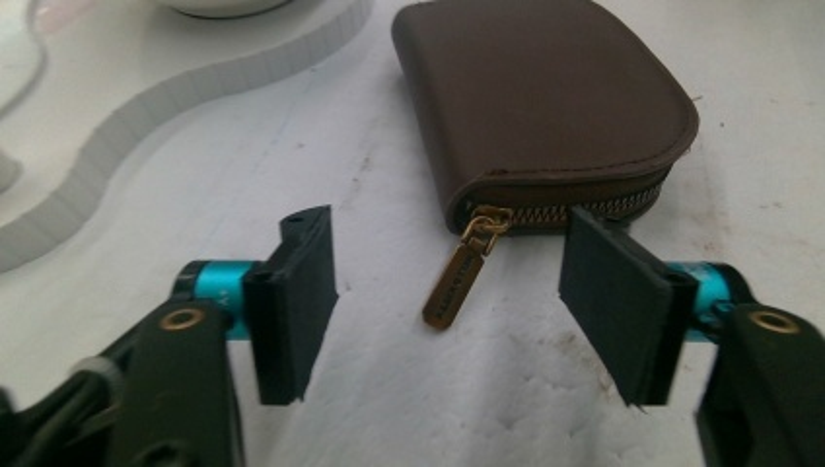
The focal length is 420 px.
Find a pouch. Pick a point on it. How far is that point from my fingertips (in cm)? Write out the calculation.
Where the fingertips would meet: pixel (448, 261), depth ≈ 11.4 cm
Pouch: pixel (557, 115), depth ≈ 13.1 cm
Forward = object depth - fingertip depth = 13.1 - 11.4 = 1.7 cm
Right of the fingertips ≈ 3.5 cm
Down from the fingertips ≈ -4.4 cm
Distance = √(forward² + right² + down²) = √(1.7² + 3.5² + (-4.4)²) = 5.9 cm
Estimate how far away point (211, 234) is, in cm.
14.2
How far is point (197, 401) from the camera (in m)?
0.052
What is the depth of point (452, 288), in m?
0.118
